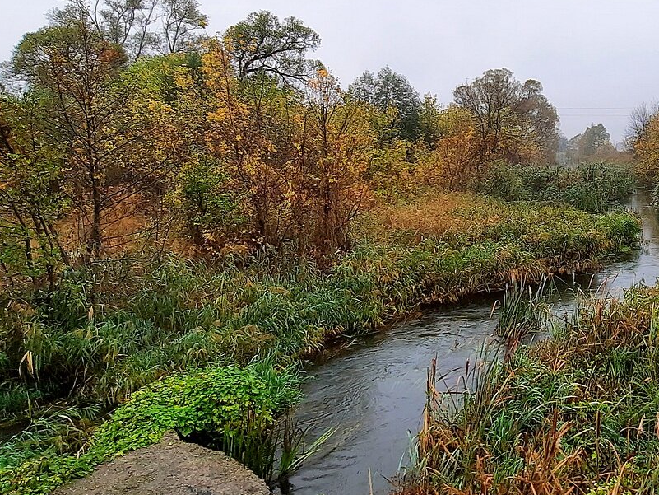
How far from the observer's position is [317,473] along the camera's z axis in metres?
4.14

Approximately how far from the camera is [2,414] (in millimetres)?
4645

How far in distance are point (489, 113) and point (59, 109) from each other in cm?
1839

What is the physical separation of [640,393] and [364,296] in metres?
4.19

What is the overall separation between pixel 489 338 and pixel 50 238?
18.6 feet

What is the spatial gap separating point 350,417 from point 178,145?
4952 mm

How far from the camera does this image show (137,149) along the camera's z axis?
687 cm

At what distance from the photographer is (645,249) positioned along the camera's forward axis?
12708 mm

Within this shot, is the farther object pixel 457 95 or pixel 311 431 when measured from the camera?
pixel 457 95

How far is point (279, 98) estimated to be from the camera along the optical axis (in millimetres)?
9740

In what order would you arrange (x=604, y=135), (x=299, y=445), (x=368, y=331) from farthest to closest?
(x=604, y=135) → (x=368, y=331) → (x=299, y=445)

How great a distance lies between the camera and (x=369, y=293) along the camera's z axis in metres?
7.95

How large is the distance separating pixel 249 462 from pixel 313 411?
1286 mm

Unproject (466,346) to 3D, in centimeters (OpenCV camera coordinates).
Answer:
(193, 139, 681)

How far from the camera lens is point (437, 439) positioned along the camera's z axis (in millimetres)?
3889

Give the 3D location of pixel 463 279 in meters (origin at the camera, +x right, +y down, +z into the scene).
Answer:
(2.54, 0.61, 9.21)

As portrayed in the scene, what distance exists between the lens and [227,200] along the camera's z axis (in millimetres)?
8015

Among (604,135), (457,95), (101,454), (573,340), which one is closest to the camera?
(101,454)

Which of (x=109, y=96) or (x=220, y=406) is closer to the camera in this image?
(x=220, y=406)

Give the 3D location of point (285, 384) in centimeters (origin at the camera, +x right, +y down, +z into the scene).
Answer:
(-47, 149, 531)

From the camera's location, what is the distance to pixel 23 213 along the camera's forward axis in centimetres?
539

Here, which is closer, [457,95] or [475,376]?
[475,376]

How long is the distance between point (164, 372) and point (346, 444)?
2087 millimetres
